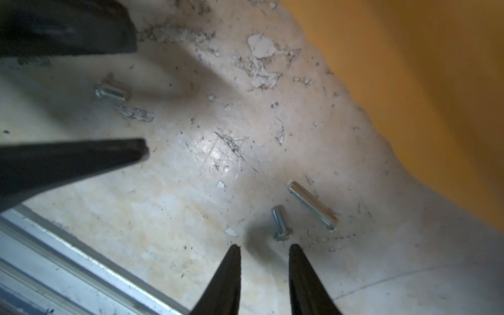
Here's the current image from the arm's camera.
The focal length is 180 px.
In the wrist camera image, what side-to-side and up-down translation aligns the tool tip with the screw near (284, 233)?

right: 0.7 in and up: 0.2 in

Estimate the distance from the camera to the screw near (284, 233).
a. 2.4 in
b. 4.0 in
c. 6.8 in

b

